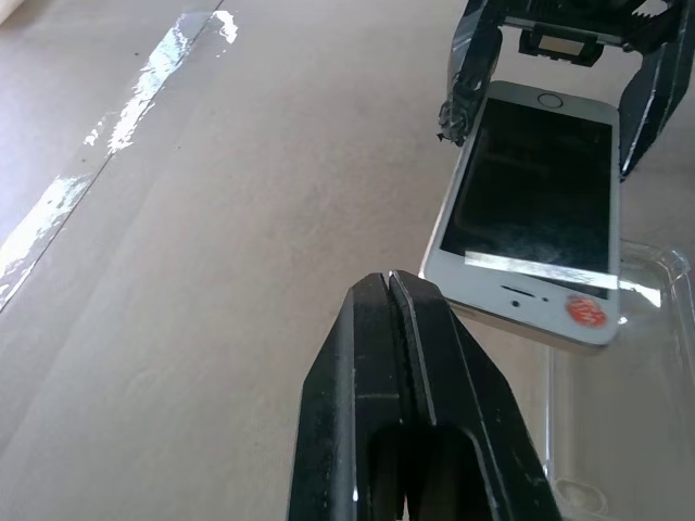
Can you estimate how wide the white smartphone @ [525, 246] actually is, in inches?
2.3
